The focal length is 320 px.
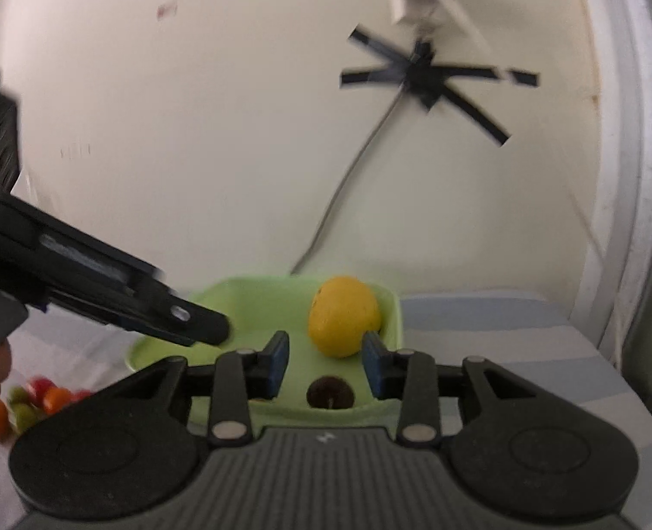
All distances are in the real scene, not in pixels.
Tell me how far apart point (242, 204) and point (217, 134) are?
0.297 ft

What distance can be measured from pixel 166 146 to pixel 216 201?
0.333 feet

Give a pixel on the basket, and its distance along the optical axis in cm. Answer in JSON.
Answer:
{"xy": [254, 296], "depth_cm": 30.4}

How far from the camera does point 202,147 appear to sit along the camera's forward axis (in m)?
0.347

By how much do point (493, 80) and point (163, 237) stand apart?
45.7 centimetres

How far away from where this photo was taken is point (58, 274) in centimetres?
9.0

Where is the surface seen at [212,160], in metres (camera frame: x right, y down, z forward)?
(-0.136, -0.125, 0.352)

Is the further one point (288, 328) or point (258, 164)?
point (258, 164)

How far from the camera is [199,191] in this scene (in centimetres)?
36.9

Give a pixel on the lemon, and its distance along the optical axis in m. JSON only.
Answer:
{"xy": [344, 315], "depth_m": 0.231}

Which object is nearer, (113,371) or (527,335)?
(113,371)

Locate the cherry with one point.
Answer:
(330, 393)

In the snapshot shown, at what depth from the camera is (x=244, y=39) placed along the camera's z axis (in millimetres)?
293

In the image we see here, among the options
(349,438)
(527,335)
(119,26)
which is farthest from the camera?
(119,26)

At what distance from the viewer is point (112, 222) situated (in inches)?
15.80

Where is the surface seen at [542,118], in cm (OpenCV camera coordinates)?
(25.1, -17.0, 28.1)

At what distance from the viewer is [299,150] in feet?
1.105

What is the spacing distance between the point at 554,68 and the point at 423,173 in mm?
226

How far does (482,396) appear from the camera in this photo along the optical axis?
6.7cm

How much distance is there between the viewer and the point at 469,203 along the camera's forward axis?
334 millimetres
